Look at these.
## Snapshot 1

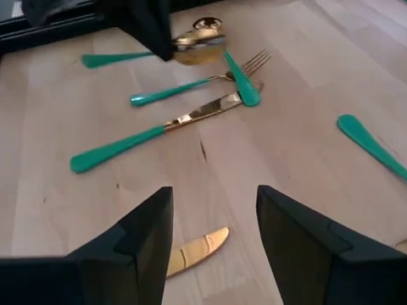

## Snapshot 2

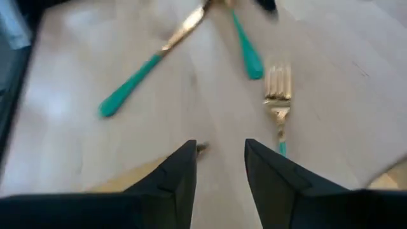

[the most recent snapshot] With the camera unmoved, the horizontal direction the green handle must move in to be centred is right.
